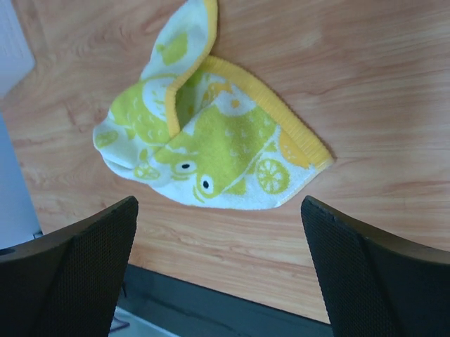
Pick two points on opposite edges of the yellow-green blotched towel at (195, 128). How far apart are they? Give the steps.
Actual size: about 19.8 cm
Edge pixels: (148, 64), (255, 209)
Size in the image = sqrt((255 - 148)^2 + (209 - 64)^2) = 180 px
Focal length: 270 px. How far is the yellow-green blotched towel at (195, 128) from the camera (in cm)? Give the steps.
Distance from the camera = focal length * actual size / size in the image = 270 * 19.8 / 180 = 29.7 cm
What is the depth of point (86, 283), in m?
0.093
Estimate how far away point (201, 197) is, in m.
0.327
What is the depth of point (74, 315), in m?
0.086
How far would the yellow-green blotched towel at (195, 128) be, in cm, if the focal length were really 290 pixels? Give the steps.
Distance from the camera = focal length * actual size / size in the image = 290 * 19.8 / 180 = 31.9 cm
